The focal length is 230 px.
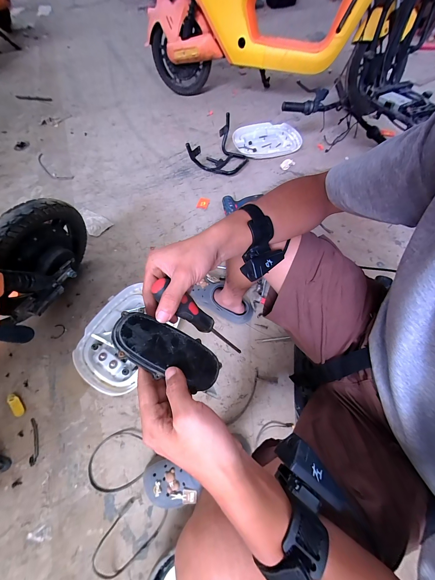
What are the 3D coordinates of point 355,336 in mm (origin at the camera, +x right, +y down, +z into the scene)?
(242, 82, 396)

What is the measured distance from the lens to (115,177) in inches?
46.55

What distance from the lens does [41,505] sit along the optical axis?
57.2 cm

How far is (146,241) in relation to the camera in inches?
37.59

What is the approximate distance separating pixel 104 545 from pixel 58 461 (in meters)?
0.231

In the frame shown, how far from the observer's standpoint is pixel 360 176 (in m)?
0.298

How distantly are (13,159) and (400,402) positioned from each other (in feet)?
6.210

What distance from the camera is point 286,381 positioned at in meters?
0.695

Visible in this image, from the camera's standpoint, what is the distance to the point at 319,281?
391 millimetres

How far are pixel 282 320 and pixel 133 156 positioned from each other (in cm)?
128.3

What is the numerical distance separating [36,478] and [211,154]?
149.1cm

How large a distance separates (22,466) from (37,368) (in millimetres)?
260

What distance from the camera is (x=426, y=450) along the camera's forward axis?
0.277m

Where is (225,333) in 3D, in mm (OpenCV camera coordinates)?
(26, 149, 763)

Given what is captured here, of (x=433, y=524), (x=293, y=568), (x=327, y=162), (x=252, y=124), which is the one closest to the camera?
(x=293, y=568)

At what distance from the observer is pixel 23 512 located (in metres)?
0.568

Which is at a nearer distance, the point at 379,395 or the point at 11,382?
the point at 379,395

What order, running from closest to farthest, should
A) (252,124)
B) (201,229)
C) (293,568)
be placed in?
(293,568) → (201,229) → (252,124)

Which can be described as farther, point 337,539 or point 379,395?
point 379,395

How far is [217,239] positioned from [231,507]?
0.848 ft

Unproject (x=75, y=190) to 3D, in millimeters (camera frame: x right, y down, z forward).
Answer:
(-712, -495, 1124)

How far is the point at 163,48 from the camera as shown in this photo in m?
1.500

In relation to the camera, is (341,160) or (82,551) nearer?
(82,551)
